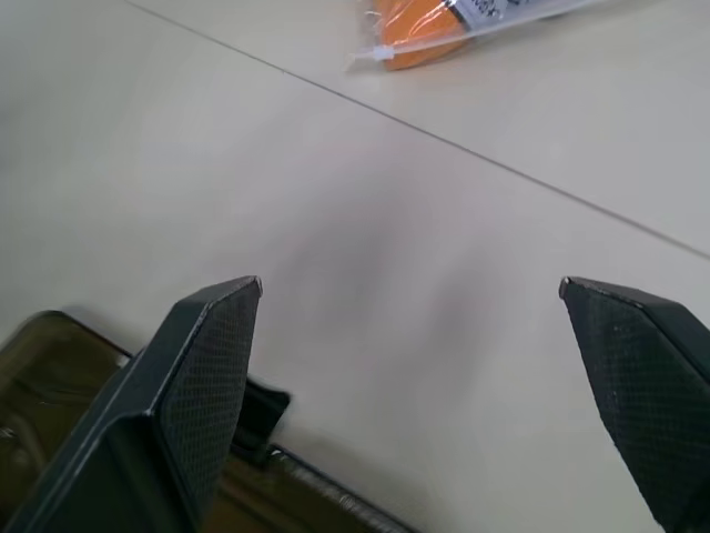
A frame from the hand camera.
- please estimate depth for the spot at (381, 259)
I need it in centimeters. Just the number.
= 20.8
- Depth reading at the spot at (57, 310) (centimeters)? Just the number.
= 19.8
- Which lies at the greater depth: the spot at (23, 317) or the spot at (619, 347)?
= spot at (23, 317)
- What's the camera's distance to the spot at (291, 478) (centimeters)? Just the number.
= 16.5
- how far between the spot at (409, 270) and the spot at (619, 347)
I need it in centimeters. Just the number.
= 12.9
- In terms of distance from the camera, by what margin does the spot at (409, 270) exceed the spot at (171, 340) (centimeters)? Just the number.
= 13.7
- The spot at (381, 259) is how far from the spot at (57, 310) (centimeters)? Just the number.
= 15.1
